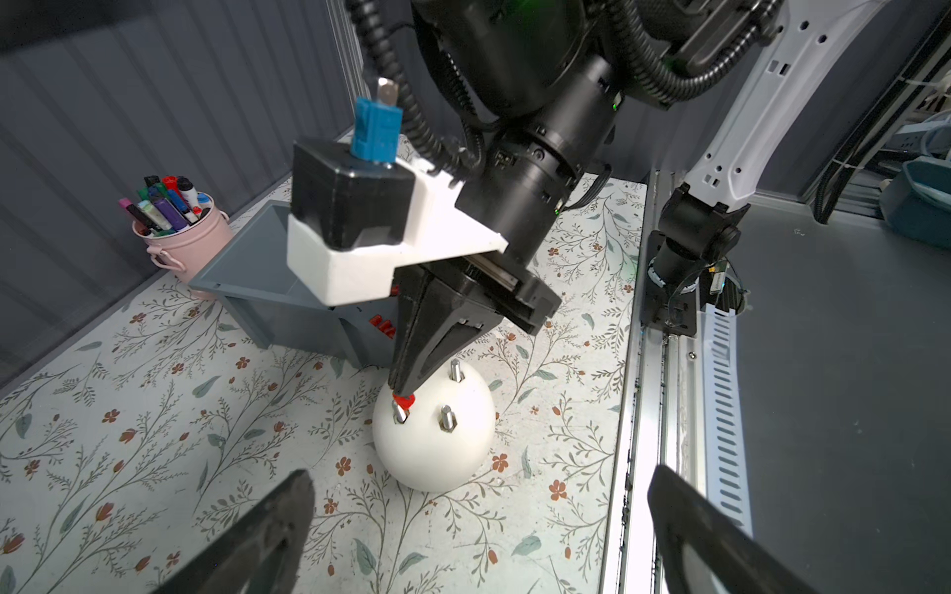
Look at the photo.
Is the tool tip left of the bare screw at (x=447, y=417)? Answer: no
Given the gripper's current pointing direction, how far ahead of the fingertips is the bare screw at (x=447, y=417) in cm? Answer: around 13.6 centimetres
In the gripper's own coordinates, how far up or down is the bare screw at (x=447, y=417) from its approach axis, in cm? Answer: down 11.5 centimetres
